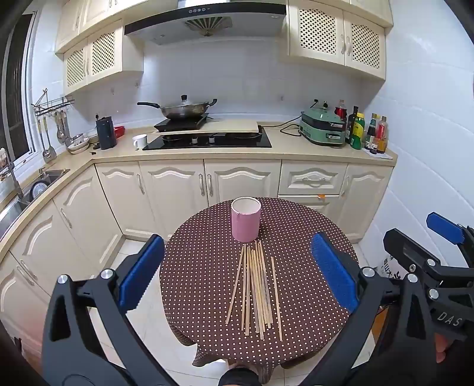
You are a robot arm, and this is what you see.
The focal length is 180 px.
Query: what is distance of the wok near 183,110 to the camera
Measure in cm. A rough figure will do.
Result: The depth is 97 cm.
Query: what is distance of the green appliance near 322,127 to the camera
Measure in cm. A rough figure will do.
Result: The depth is 94 cm.
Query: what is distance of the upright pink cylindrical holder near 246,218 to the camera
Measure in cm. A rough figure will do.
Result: The depth is 46 cm.
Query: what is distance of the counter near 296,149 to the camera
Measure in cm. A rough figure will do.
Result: The depth is 92 cm.
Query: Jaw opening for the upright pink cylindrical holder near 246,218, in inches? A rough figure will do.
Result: That'd be about 3 in.
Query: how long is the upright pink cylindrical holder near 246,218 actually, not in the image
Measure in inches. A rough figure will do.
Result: That's around 5 in.
